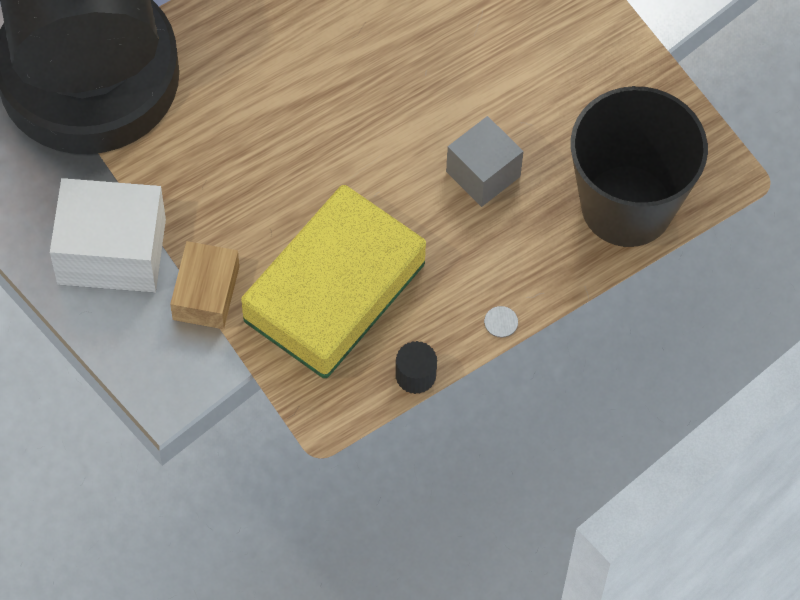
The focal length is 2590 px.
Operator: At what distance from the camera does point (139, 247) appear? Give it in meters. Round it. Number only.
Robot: 1.7
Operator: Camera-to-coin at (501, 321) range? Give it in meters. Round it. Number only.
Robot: 1.7
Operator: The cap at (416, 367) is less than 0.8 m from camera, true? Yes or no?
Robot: no
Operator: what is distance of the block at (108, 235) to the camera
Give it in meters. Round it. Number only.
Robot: 1.7
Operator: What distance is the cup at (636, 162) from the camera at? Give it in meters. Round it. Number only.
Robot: 1.8
